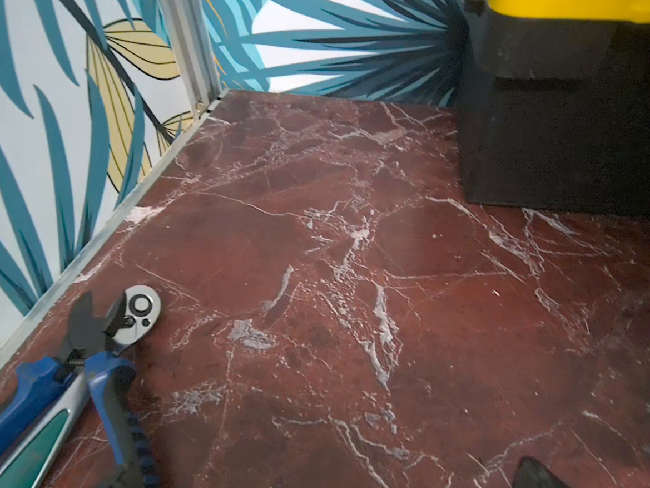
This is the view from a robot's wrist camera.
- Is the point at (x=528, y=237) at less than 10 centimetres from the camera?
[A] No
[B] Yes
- [A] No
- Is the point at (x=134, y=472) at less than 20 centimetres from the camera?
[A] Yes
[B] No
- [A] Yes
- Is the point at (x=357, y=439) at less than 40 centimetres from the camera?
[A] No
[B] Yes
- [B] Yes
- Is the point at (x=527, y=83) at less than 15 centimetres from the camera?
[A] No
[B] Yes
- [A] No
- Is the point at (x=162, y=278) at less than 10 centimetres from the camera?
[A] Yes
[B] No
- [B] No
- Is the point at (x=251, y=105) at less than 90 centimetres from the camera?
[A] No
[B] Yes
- [B] Yes
